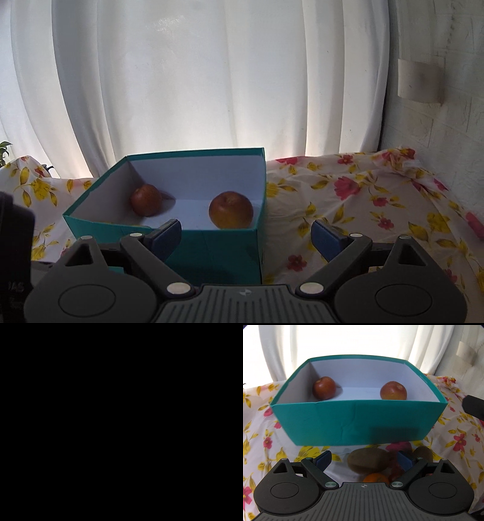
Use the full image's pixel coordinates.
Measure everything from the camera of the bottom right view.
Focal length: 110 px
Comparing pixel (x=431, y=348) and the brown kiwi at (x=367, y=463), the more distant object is pixel (x=431, y=348).
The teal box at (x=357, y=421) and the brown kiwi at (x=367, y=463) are 6.4 cm apart.
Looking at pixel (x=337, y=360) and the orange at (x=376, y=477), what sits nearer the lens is the orange at (x=376, y=477).
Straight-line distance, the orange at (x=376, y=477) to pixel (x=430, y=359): 63.2 cm.
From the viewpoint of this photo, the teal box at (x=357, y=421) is 15.9 cm away.
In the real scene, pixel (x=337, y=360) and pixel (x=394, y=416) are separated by 22.8 cm, point to point.
